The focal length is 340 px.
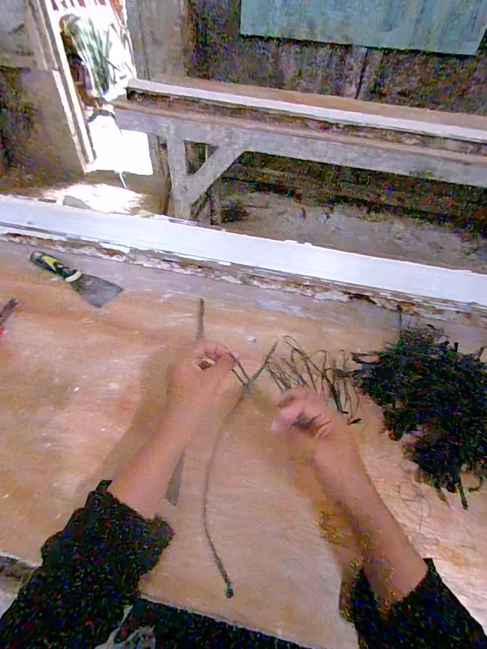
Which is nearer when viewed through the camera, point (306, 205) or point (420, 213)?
point (420, 213)

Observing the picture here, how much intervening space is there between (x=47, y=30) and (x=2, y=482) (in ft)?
8.826

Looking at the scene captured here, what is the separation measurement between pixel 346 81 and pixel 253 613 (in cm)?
231.1

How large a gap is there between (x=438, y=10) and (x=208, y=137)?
130.3 centimetres

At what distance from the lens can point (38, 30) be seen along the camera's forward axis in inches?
79.43

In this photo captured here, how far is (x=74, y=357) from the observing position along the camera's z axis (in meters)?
0.499

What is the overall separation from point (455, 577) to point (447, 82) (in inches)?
86.19

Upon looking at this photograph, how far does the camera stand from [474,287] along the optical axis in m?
0.827

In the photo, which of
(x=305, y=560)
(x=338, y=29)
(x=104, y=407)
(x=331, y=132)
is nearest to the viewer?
(x=305, y=560)

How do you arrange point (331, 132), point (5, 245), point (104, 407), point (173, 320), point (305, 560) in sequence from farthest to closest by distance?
point (331, 132), point (5, 245), point (173, 320), point (104, 407), point (305, 560)

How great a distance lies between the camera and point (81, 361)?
0.495 metres

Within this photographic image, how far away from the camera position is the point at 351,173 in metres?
2.012

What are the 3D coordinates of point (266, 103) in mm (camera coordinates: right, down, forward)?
(137, -1293, 2020)

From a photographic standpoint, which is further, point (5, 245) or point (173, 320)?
point (5, 245)

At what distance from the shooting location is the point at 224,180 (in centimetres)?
216.4

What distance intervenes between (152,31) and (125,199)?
0.979 meters

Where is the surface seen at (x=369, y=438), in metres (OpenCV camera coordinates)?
(0.162, 0.146, 0.441)

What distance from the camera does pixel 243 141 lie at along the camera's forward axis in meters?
1.295

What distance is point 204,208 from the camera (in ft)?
7.357

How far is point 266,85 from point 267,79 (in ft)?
0.090

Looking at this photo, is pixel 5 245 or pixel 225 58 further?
pixel 225 58

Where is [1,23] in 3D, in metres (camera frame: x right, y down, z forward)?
(-1.388, -1.728, 1.981)

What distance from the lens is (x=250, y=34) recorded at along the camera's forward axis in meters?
1.871
